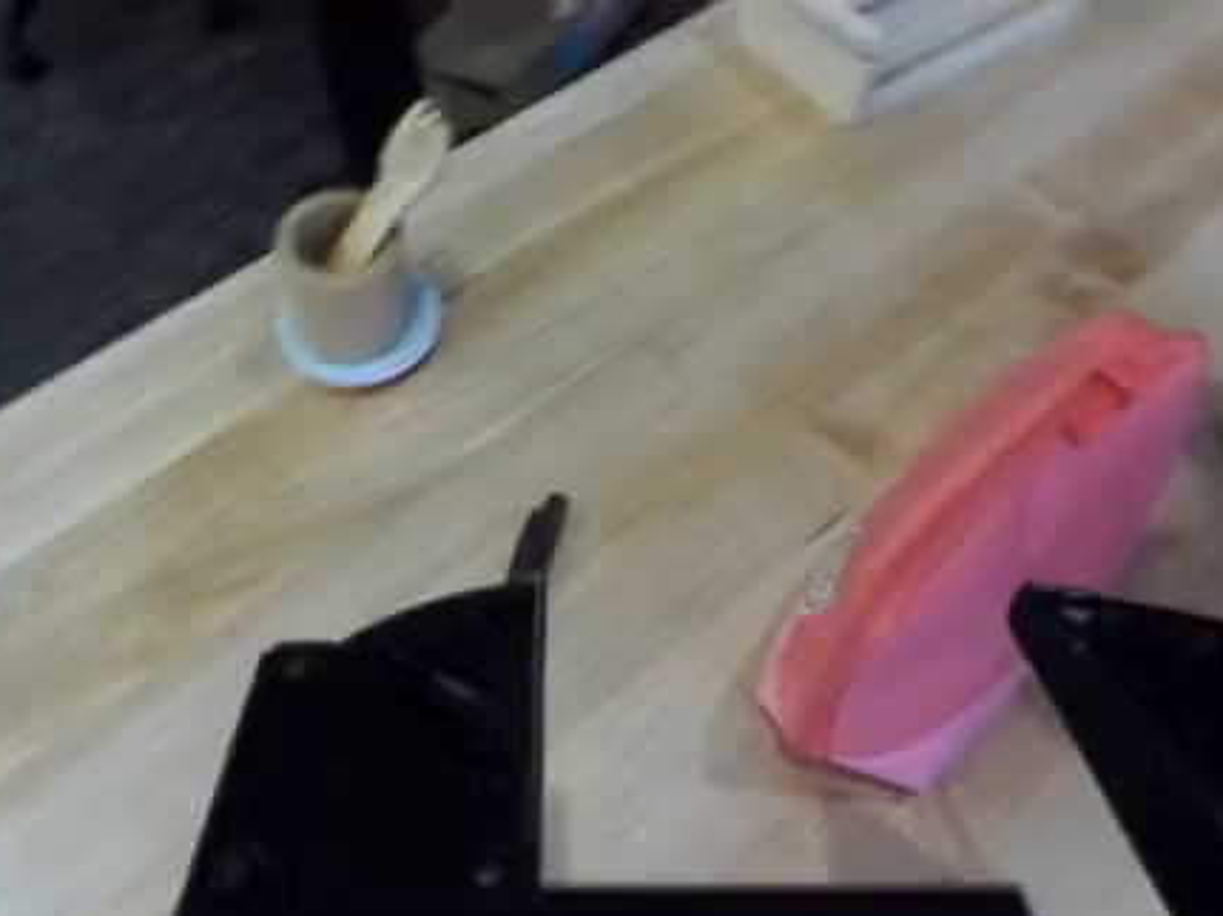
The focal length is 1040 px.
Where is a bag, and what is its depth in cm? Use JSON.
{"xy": [982, 556], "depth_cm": 36.4}
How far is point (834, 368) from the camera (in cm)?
51.1
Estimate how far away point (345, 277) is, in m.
0.47
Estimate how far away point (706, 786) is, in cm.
41.2
